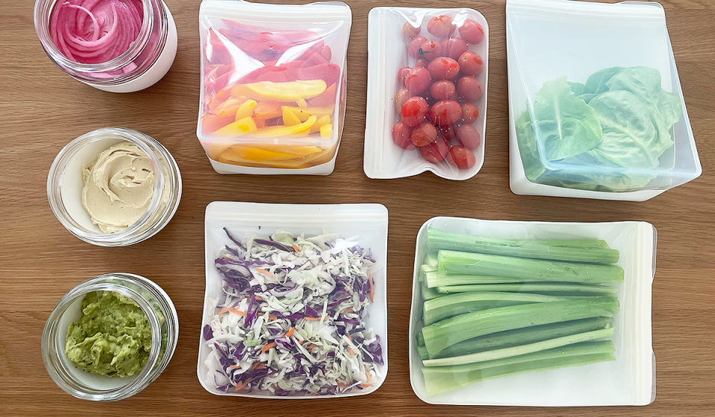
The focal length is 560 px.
1. Estimate the distance between the camera and the silicone bag with lettuce at x=599, y=130. Use millimeters. Number only.
468
2. Tell me the distance between the spot at x=399, y=356 and the glass jar at x=73, y=313. Use millimeters. Number only.
289
3. How far away does the glass jar at x=73, y=313 sit from the point where this was shot? Use millimeters. Number only.
481
4. Would you say the celery stick at x=525, y=247 lies more than 200 mm from where the camera is?
yes
5. Check: the silicone bag with celery at x=514, y=304 nearer than 810 mm to camera?
yes
6. Determine whether the pile of shredded vegetable at x=293, y=317 is located at a distance greater than 330 mm from the camera.
yes
